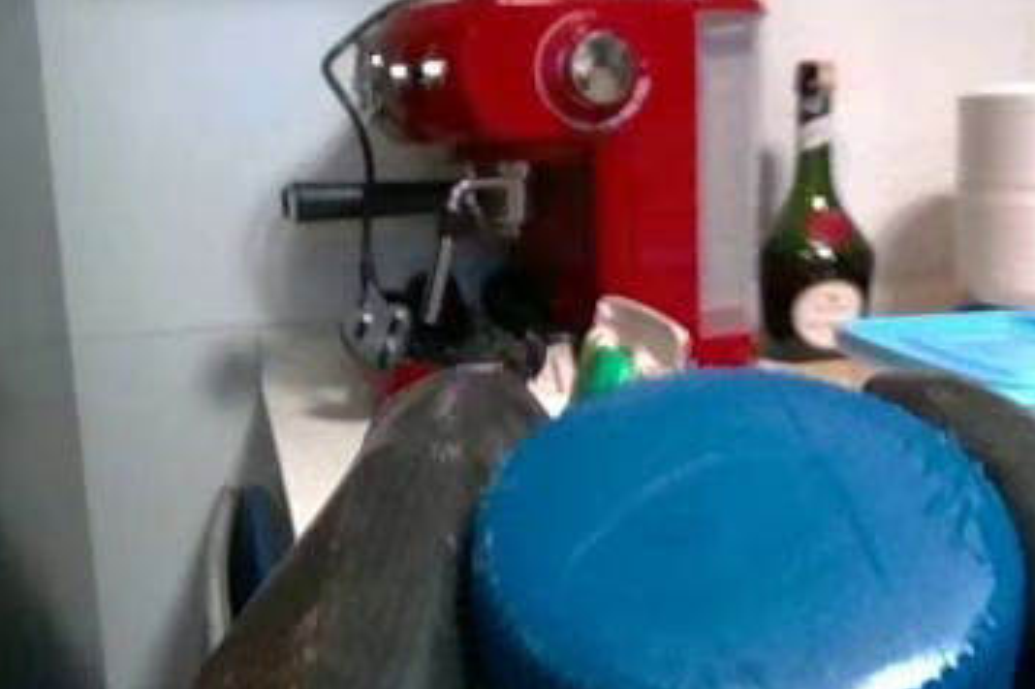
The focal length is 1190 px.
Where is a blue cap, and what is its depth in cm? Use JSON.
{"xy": [748, 577], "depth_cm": 6.5}
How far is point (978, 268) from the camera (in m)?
0.903
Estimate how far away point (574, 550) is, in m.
0.067
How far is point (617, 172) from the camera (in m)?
0.737
